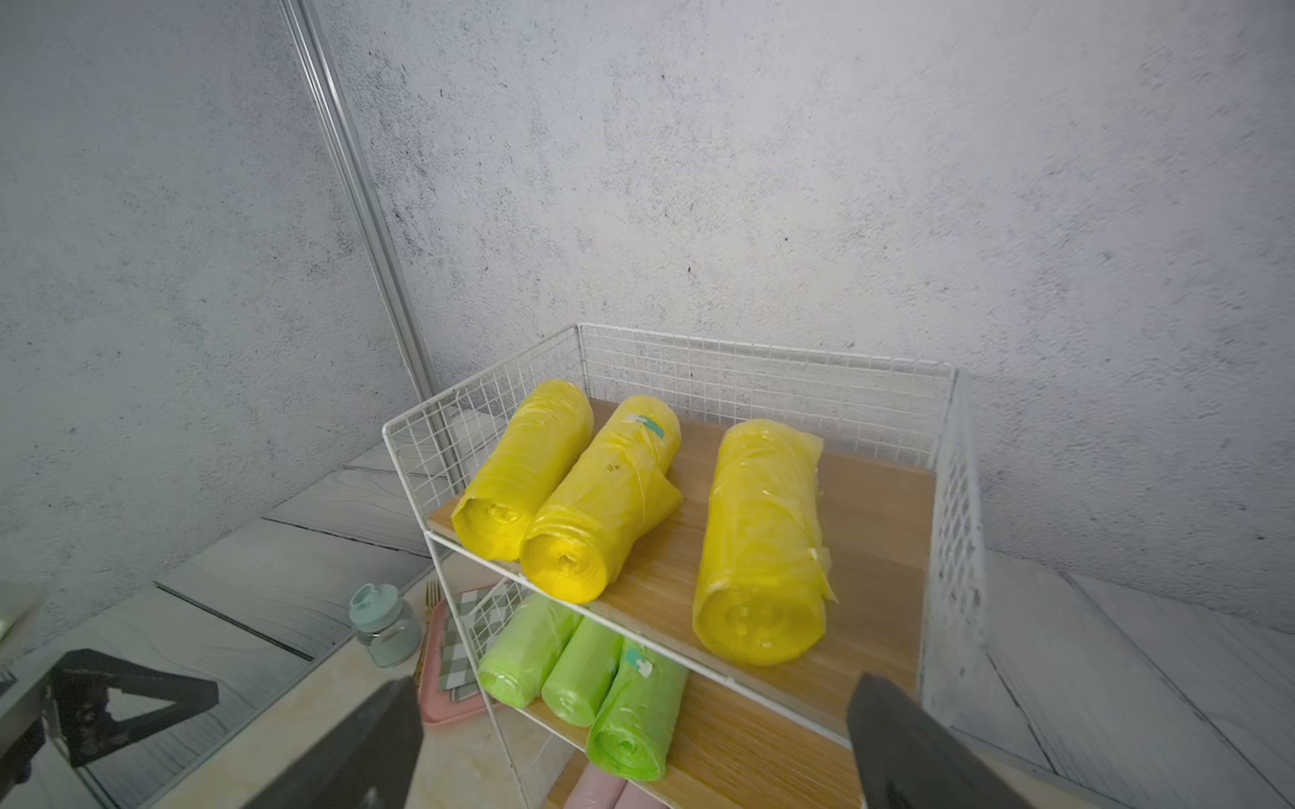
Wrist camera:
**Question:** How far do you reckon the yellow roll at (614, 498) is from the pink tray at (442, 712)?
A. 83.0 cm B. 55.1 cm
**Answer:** B

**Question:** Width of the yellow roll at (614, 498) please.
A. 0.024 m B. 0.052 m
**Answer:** B

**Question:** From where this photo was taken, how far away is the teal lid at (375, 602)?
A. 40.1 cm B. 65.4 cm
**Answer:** B

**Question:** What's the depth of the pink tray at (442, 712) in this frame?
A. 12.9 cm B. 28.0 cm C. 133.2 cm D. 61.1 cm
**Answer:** D

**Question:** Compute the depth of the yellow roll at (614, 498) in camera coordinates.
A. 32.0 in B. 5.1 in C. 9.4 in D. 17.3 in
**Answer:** C

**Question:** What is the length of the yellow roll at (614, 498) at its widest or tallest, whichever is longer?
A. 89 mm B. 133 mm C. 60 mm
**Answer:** B

